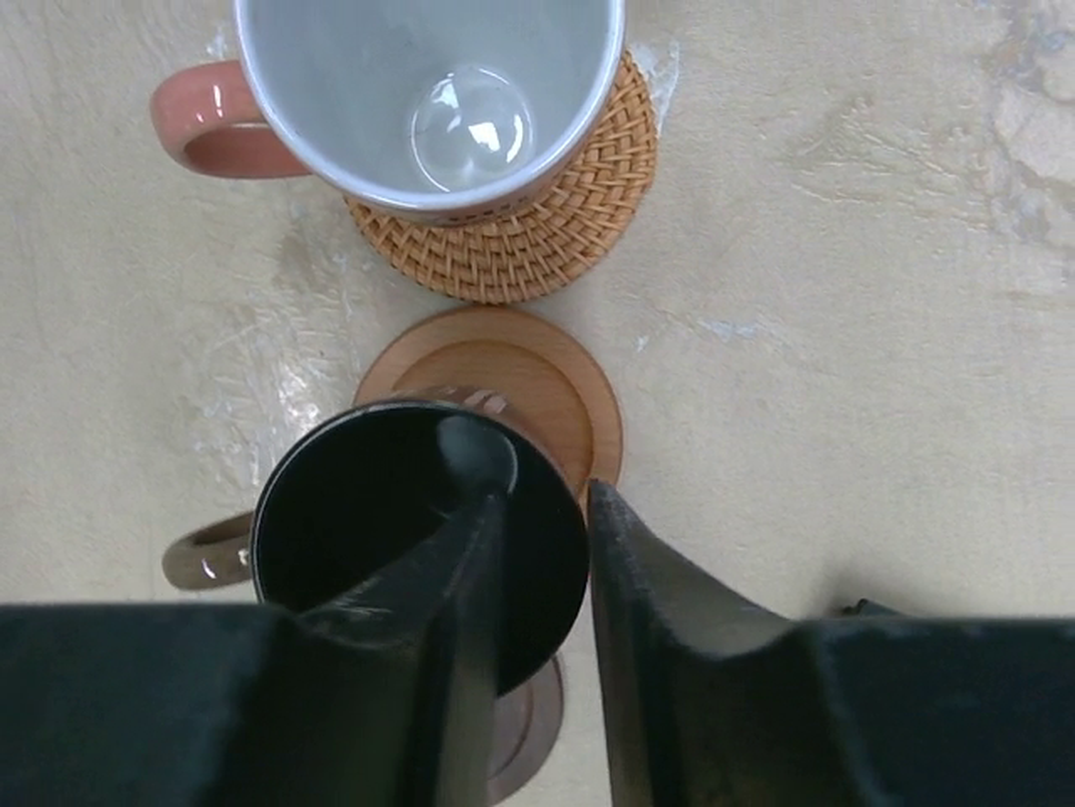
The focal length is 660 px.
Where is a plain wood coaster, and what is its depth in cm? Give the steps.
Location: (509, 352)
Edges: (396, 340), (621, 431)
Size in pixels = √((621 - 396)² + (431 - 340)²) = 243 px
Real size ≈ 7.8 cm
Depth = focal length · real size / size in pixels = 660 · 7.8 / 243 = 21.2 cm
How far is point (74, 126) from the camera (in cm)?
20.3
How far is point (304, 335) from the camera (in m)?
0.215
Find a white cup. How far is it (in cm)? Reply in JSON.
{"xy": [439, 110], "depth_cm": 20.3}
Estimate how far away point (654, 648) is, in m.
0.065
